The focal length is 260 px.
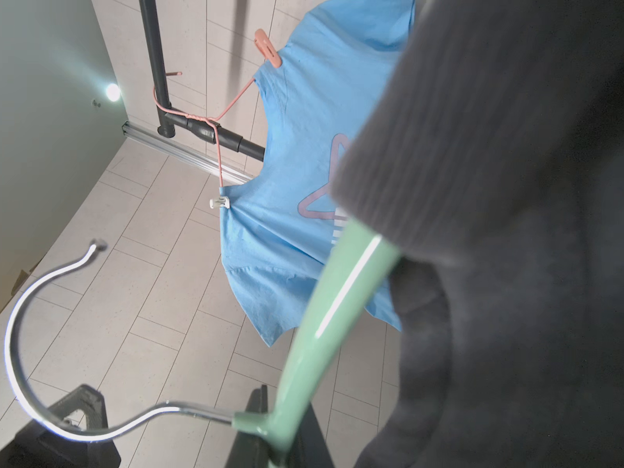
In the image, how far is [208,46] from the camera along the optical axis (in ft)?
1.658

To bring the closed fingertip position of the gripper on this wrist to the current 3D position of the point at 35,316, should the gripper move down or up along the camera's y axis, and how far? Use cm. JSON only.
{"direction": "down", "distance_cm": 10.5}

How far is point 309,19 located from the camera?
1.263 feet

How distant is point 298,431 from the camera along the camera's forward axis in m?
0.068

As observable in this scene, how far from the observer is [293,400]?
6.5 cm

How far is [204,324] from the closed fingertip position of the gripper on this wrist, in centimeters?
57.2

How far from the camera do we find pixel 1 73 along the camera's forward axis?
41.52 inches

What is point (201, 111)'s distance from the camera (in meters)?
0.622

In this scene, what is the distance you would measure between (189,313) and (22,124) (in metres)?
1.538

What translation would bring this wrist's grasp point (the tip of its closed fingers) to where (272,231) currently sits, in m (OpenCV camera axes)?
(-0.053, -0.058, 0.310)

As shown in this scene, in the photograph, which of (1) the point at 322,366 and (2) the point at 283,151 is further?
(2) the point at 283,151

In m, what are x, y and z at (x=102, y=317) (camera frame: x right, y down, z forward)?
(-0.466, 0.173, 0.516)

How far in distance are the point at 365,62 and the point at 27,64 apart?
5.709 ft

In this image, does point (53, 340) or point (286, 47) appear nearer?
point (286, 47)

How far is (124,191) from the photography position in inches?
24.91

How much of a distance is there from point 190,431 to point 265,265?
390mm

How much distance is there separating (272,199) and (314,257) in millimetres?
107

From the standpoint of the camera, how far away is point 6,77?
3.532 feet

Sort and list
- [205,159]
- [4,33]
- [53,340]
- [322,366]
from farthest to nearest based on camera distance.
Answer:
[4,33], [205,159], [53,340], [322,366]

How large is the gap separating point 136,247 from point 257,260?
394 millimetres

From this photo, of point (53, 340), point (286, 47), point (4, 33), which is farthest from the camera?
point (4, 33)

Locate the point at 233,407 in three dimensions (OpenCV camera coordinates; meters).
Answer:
(-0.176, 0.358, 0.545)

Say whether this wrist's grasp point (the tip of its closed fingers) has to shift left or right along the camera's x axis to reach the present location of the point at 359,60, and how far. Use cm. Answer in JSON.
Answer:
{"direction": "right", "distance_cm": 7.4}

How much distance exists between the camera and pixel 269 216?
40.2 centimetres

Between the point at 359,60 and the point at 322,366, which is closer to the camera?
the point at 322,366

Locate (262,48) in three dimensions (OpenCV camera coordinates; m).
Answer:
(-0.075, -0.246, 0.383)

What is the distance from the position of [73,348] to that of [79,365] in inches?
1.47
